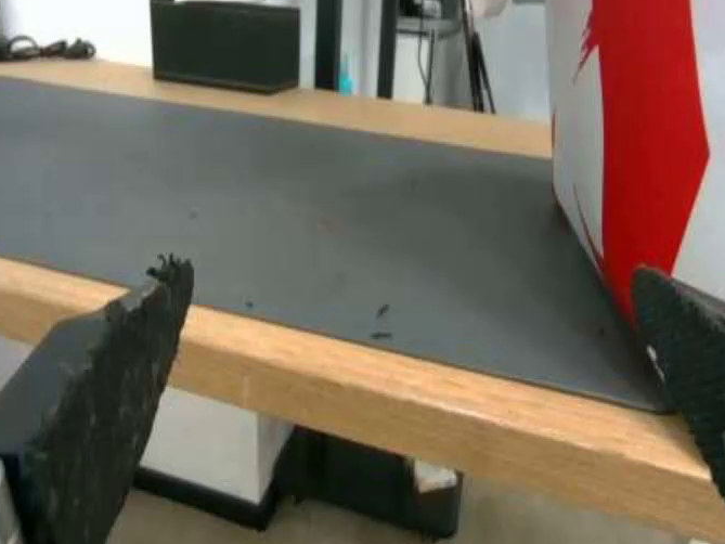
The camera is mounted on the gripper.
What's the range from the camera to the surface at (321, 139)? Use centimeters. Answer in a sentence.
Relative to the camera, the surface at (321, 139) sits at a depth of 59.9 cm.
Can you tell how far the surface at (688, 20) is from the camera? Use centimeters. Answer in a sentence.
Along the camera's viewing axis, the surface at (688, 20) is 20.5 cm out.
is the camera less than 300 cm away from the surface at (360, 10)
yes
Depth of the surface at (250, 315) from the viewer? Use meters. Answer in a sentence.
The camera sees the surface at (250, 315) at a depth of 0.297 m.
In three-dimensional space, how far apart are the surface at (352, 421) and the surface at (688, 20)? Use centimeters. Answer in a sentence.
Measured point to point, the surface at (352, 421) and the surface at (688, 20) are 19.7 cm apart.
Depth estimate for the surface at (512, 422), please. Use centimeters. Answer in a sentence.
From the viewpoint of this photo, the surface at (512, 422) is 24.7 cm away.
